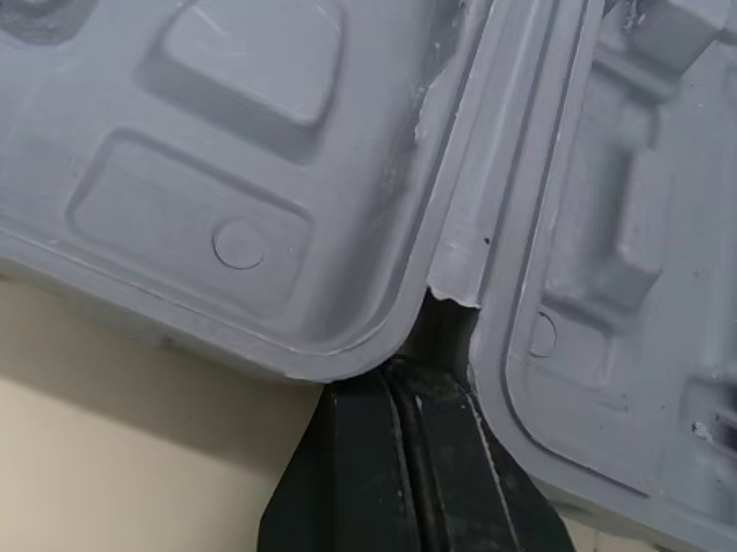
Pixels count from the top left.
farther from viewpoint point (531, 500) vs point (211, 299) ... point (211, 299)
point (510, 430) depth (from camera) (cm) ... 8.2
camera proximity point (607, 17) vs point (502, 255) ... point (502, 255)
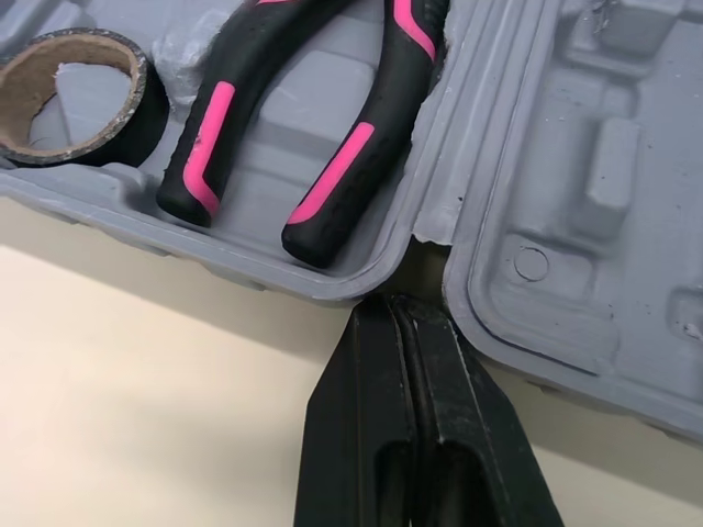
farther from viewpoint point (65, 239) vs point (397, 202) ... point (65, 239)
point (147, 112) depth (from camera) (cm) ... 9.9
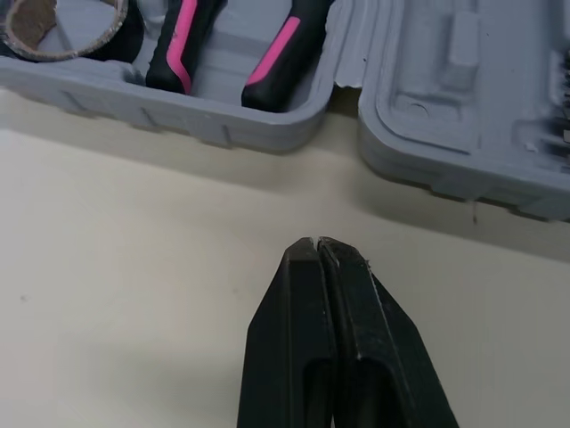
point (152, 399) depth (from camera) (cm) ... 9.0
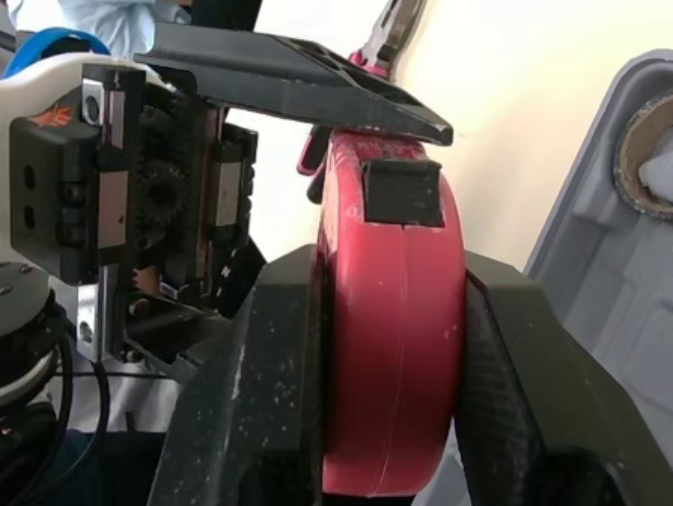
point (297, 372) depth (from camera) (cm) ... 6.2
